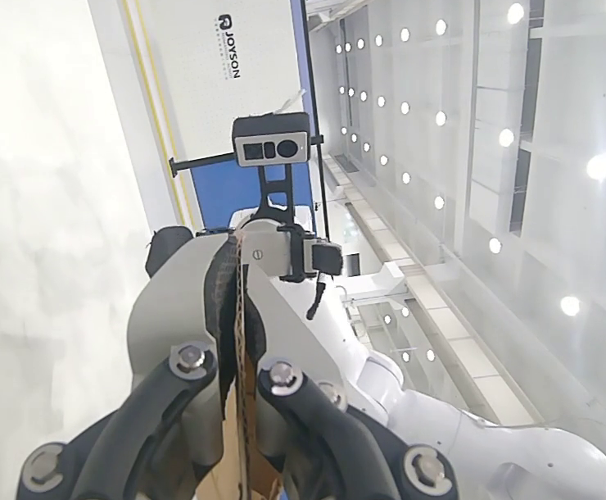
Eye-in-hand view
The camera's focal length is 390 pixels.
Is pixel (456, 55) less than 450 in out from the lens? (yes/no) Yes
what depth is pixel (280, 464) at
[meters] Estimated at 0.089 m.
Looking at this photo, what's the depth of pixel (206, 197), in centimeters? 318.5 cm or so.
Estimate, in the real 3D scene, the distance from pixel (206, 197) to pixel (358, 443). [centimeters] About 324.6 cm apart.
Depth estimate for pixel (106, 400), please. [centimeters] Close to 37.8 cm.
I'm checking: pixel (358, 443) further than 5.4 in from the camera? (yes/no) No
